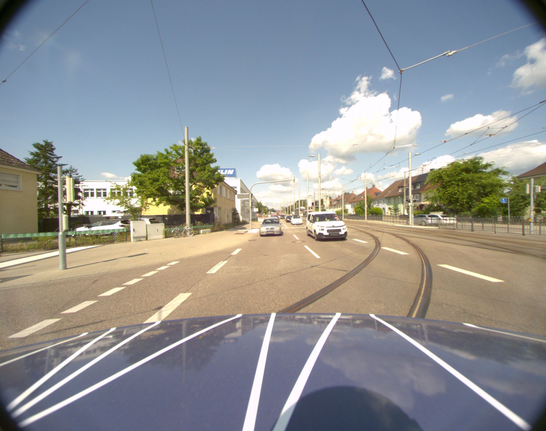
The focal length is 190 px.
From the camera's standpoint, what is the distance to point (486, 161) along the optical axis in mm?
28759

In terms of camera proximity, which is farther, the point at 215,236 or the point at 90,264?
the point at 215,236

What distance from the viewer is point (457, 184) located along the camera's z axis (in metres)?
29.1

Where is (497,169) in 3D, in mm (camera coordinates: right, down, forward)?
(33964, -7285, 29214)

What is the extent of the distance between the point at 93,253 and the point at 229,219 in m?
19.8

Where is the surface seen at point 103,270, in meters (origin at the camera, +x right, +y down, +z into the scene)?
(-6.06, 1.89, 6.83)

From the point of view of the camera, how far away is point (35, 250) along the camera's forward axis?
1015 cm

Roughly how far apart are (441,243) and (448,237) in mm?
2823

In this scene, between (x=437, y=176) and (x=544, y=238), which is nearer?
(x=544, y=238)

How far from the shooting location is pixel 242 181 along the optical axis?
47.2 m

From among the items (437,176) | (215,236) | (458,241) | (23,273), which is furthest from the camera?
(437,176)

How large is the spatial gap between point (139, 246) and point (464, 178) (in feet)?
132

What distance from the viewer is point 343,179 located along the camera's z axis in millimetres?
23285

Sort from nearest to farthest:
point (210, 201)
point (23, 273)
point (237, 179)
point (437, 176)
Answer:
point (23, 273) → point (210, 201) → point (437, 176) → point (237, 179)

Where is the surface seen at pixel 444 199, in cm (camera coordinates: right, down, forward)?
(2733, -288, 3071)

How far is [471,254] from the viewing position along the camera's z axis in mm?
6924

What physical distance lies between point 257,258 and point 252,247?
280 centimetres

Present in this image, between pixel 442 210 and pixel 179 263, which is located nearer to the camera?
pixel 179 263

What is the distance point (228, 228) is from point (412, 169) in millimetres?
22892

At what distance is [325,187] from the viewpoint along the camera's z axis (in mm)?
21098

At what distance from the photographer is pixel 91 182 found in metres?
44.0

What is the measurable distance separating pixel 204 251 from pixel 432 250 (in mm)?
10382

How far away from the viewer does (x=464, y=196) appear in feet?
90.9
